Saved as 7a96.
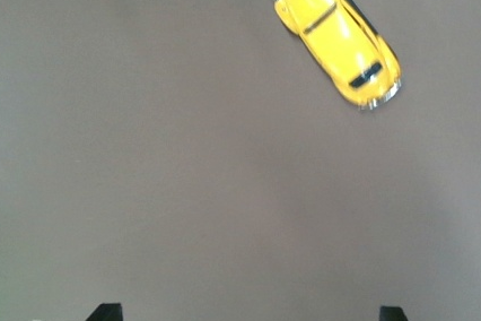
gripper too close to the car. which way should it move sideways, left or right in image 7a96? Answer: left
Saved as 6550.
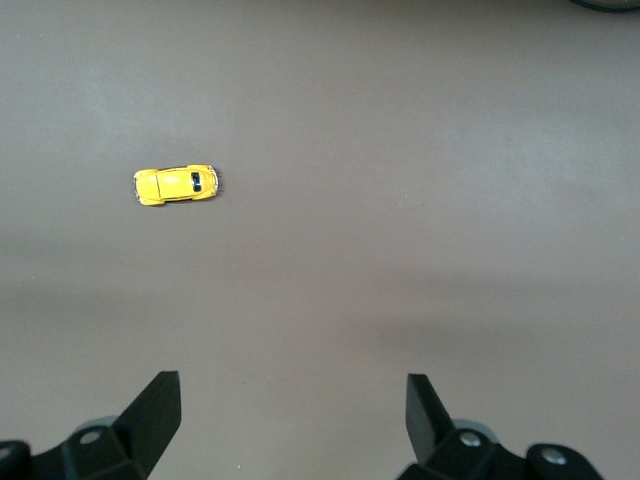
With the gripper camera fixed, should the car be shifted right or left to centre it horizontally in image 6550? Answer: right
